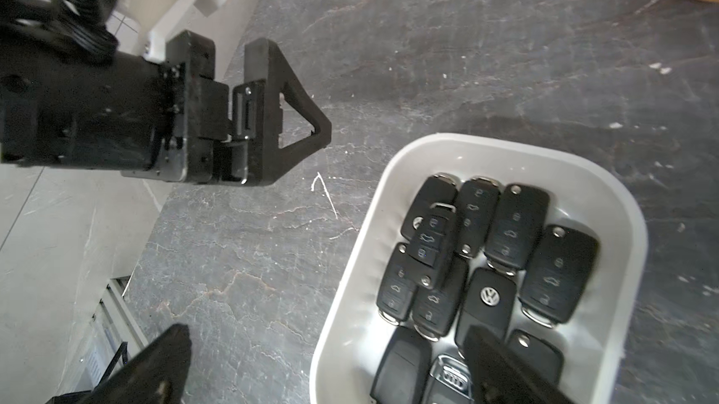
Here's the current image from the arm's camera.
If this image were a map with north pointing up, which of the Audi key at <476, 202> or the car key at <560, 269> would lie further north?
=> the Audi key
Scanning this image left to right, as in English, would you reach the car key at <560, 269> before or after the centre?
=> after
